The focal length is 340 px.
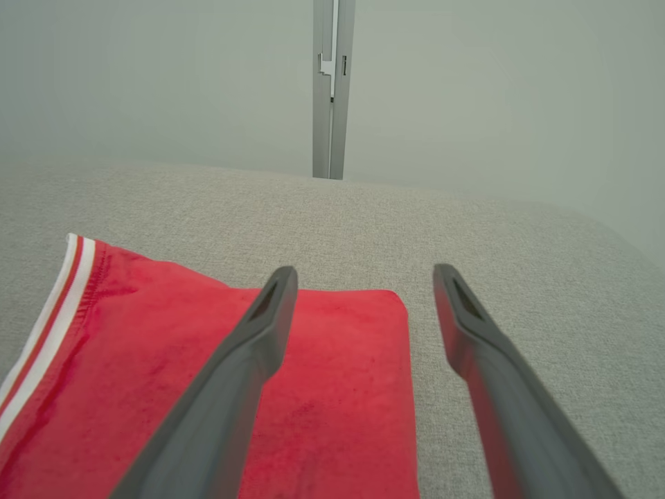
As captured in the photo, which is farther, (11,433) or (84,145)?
(84,145)

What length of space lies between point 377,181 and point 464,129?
0.700 feet

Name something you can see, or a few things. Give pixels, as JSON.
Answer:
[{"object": "garment", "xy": [339, 402]}]

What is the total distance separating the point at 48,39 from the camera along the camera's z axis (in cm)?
68.9

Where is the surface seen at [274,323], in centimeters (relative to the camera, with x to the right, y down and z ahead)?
(-1.5, 1.9, 8.8)

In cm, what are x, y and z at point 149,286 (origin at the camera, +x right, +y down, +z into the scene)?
(-11.6, 2.4, 22.1)

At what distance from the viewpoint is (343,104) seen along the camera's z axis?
69.9cm

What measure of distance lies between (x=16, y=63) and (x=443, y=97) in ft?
2.973

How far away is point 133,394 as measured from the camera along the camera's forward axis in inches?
6.88

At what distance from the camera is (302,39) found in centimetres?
64.2

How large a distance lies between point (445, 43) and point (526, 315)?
56.0cm

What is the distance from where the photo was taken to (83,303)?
0.207m

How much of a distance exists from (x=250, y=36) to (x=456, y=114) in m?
0.433

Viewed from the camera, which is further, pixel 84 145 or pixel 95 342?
pixel 84 145

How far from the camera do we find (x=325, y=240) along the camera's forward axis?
1.118ft

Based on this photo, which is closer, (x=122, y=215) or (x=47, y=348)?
(x=47, y=348)

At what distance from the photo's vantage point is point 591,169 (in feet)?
2.296

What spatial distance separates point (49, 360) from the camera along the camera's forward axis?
0.181m
